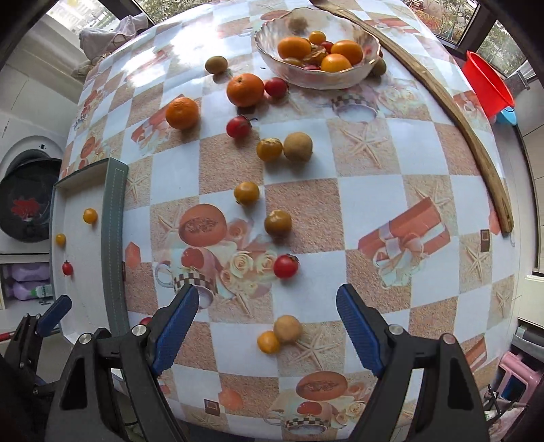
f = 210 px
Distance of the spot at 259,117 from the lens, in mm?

188 millimeters

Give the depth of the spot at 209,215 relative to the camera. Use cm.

19.2 centimeters

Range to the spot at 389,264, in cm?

16.0 centimeters

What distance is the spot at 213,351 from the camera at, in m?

0.186 meters

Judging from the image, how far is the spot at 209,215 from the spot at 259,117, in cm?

11.0 centimeters

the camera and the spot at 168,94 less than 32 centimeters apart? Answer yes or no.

yes

